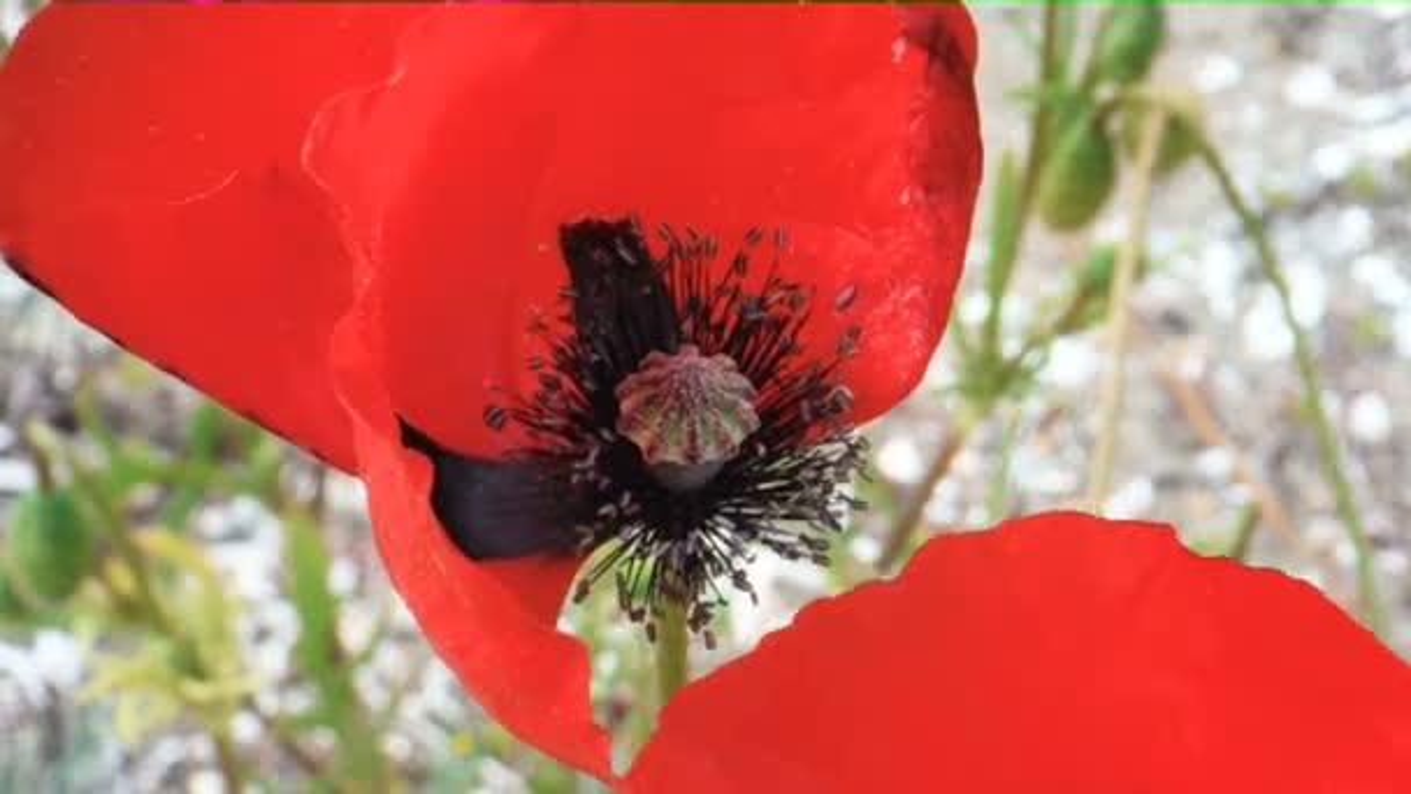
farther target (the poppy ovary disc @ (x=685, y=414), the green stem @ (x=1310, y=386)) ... green stem
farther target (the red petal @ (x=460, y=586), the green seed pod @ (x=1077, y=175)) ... green seed pod
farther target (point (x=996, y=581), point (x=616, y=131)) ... point (x=616, y=131)
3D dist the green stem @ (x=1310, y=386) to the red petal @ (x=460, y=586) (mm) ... 109
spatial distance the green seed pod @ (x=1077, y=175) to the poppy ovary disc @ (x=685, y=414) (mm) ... 95
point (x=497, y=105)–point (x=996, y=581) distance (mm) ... 57
